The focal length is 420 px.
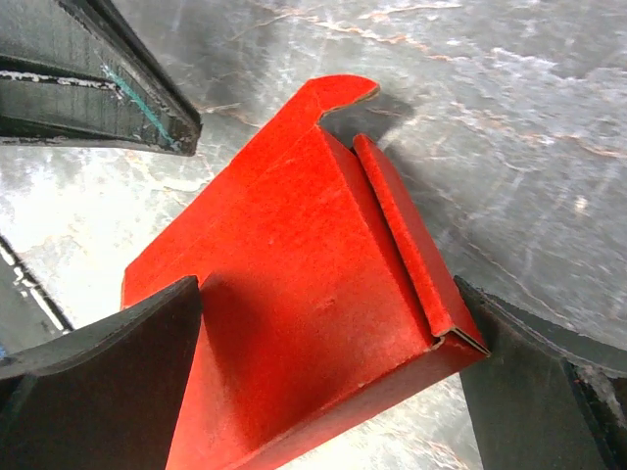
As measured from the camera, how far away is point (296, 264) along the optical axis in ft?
0.416

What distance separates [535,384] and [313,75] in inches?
5.43

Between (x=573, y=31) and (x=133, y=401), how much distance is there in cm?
16.6

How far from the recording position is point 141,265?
0.190 m

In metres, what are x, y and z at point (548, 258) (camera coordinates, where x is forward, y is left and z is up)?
(0.143, -0.081, -0.008)

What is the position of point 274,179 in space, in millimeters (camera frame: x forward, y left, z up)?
(144, 13, 19)

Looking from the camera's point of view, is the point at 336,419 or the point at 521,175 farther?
the point at 521,175

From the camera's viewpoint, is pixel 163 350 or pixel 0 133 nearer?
pixel 163 350

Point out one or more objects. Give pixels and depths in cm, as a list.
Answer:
- paper box [306,246]: 12.6 cm

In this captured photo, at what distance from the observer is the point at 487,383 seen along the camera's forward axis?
10.9 cm

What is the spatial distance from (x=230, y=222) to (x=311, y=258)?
0.143 feet

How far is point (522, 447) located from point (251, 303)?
0.083 metres

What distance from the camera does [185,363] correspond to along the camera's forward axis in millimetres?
132

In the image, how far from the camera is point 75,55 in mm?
142

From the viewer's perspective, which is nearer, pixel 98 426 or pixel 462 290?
pixel 98 426

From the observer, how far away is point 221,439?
129 millimetres

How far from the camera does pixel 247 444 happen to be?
0.399ft

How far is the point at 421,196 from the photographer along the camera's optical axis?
6.27 inches
